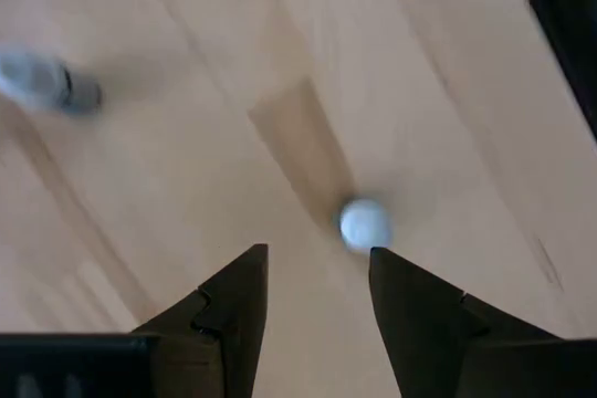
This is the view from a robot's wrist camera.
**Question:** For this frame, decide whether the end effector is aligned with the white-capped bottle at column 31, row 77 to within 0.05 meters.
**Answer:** Nope

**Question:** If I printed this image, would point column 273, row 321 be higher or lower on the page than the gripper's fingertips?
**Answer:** Lower

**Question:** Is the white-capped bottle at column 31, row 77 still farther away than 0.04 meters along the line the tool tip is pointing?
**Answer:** Nope

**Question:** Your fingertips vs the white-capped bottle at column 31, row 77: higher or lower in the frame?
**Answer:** Lower

